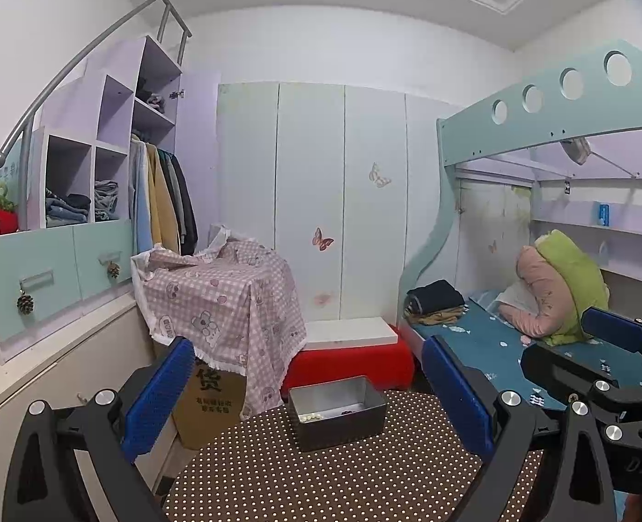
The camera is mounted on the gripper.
Which is nearer to us in this shot, pixel (x=183, y=457) or pixel (x=235, y=60)? pixel (x=183, y=457)
Which is nearer to us in this shot, pixel (x=269, y=194) or pixel (x=93, y=236)? pixel (x=93, y=236)
Which is nearer to us in this shot, pixel (x=297, y=473) or pixel (x=256, y=334)? pixel (x=297, y=473)
How far is pixel (x=518, y=177) from me, looking through this camera in cm? Leave out the unit. 166.6
Distance between pixel (x=93, y=236) and pixel (x=269, y=194) please
Use cm. Leave out the unit. 103.7
